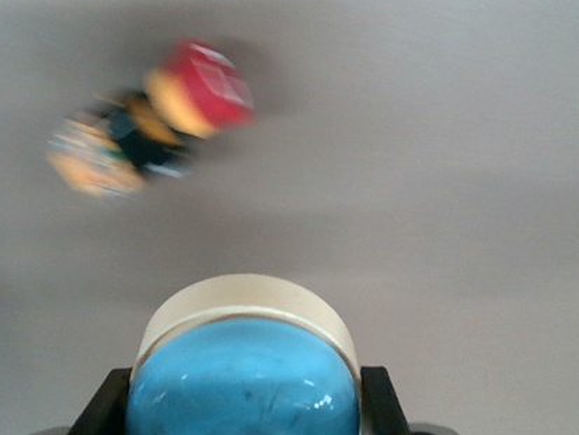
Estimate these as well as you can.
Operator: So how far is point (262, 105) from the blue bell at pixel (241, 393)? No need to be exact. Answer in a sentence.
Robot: The distance from point (262, 105) to the blue bell at pixel (241, 393) is 0.15 m.
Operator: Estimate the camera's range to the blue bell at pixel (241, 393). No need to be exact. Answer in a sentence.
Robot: The blue bell at pixel (241, 393) has a depth from the camera of 0.12 m.
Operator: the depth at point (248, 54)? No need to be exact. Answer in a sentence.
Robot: The camera is separated from point (248, 54) by 0.23 m.
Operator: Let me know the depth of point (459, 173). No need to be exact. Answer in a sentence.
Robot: Point (459, 173) is at a depth of 0.25 m.
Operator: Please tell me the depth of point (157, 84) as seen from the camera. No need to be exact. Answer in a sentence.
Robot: Point (157, 84) has a depth from the camera of 0.22 m.
